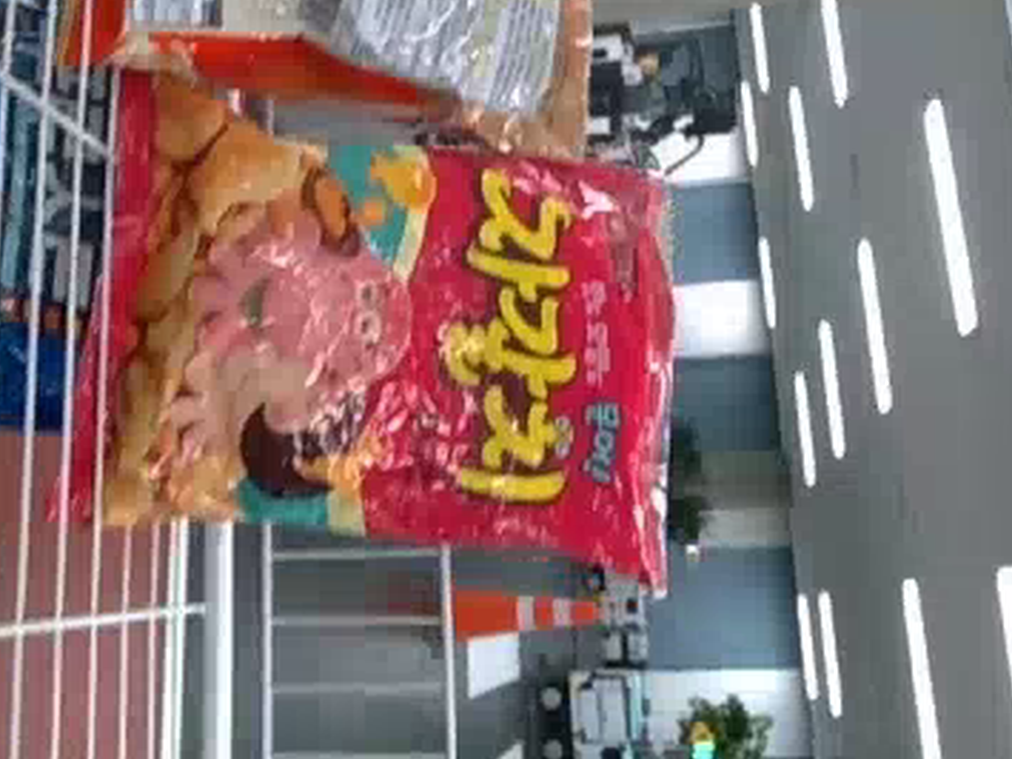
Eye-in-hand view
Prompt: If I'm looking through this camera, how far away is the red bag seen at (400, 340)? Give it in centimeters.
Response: roughly 41 centimeters

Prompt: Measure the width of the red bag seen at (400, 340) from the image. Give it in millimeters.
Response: roughly 145 millimeters

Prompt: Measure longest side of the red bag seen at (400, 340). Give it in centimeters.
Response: roughly 22 centimeters

